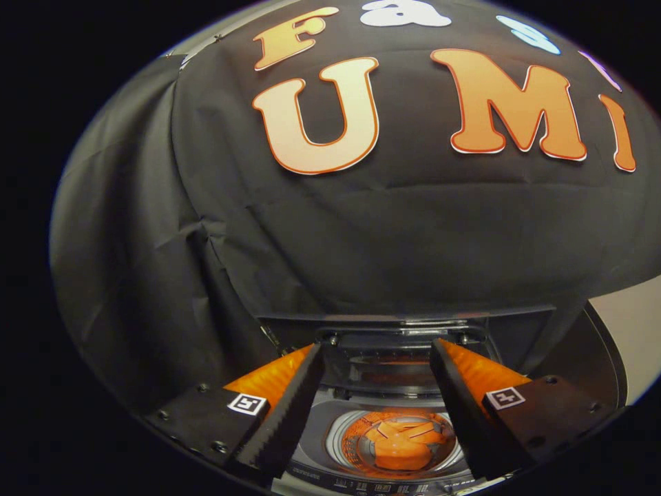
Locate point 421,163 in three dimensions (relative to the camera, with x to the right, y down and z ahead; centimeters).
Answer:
(18.3, -20.9, 42.1)

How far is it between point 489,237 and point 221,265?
2.717 ft

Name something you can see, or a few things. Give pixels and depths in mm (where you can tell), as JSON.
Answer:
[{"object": "pale panel", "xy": [648, 331]}, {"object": "top-loading washing machine", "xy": [319, 434]}, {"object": "black cloth wall", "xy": [411, 235], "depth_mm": 516}, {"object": "orange garment", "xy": [405, 446]}]

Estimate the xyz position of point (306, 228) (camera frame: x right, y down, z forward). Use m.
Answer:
(-0.069, -0.062, 0.620)

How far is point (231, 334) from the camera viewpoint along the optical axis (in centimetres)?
73.2

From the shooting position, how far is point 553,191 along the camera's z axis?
310mm

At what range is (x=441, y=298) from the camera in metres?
0.58

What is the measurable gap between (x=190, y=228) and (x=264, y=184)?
30.9cm

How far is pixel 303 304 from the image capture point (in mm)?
810

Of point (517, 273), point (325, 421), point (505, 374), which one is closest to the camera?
point (505, 374)

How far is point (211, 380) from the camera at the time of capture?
60.0 centimetres

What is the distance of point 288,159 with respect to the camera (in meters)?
0.53

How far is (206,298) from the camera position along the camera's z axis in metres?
0.67

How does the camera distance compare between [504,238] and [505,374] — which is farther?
[504,238]

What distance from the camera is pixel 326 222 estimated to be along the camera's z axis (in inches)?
23.05

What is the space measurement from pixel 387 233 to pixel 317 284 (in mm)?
311

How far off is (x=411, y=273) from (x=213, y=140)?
2.543ft

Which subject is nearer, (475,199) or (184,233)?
(475,199)
